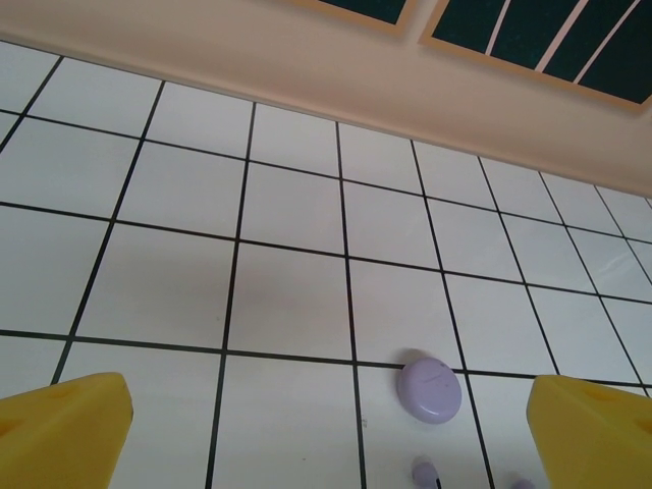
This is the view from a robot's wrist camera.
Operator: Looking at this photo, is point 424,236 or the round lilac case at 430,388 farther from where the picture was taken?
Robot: Looks like point 424,236.
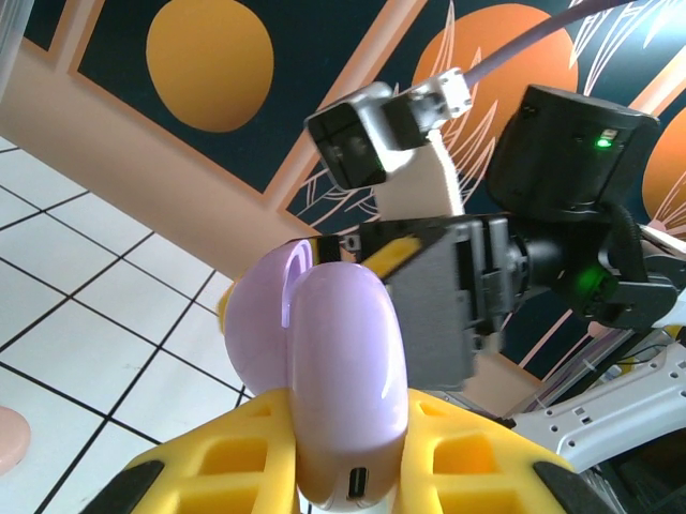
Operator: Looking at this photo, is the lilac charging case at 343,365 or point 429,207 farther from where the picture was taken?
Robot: Looks like point 429,207.
